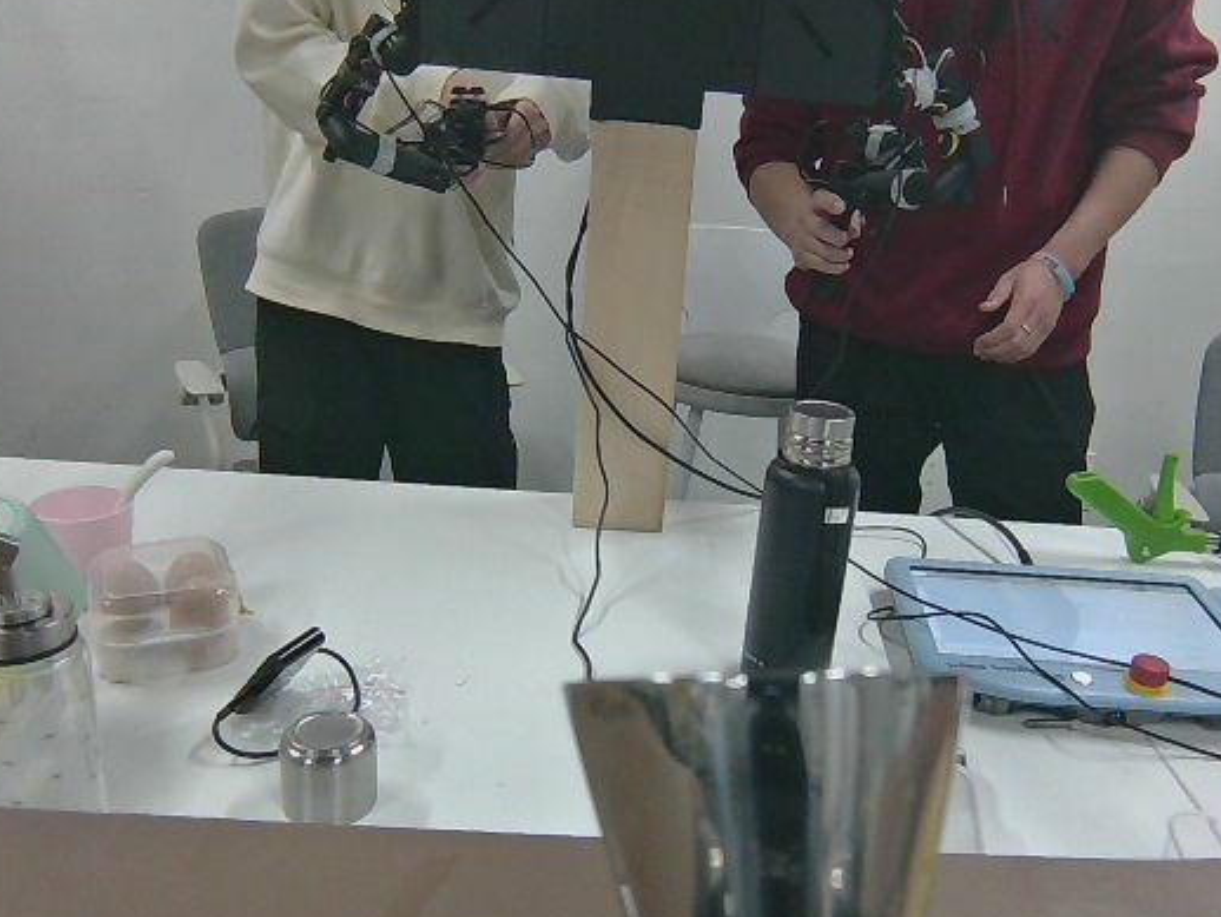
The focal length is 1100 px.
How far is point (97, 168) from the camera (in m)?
2.175
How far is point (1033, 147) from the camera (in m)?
1.375
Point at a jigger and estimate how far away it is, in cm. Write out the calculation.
Pixel: (767, 802)
Edge pixels: (611, 866), (932, 866)
Apparent span = 932 - 611 = 321 px
Actual span: about 3.7 cm
Distance from the camera = focal length * actual span / apparent span = 1100 * 3.7 / 321 = 12.7 cm
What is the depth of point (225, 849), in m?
0.497
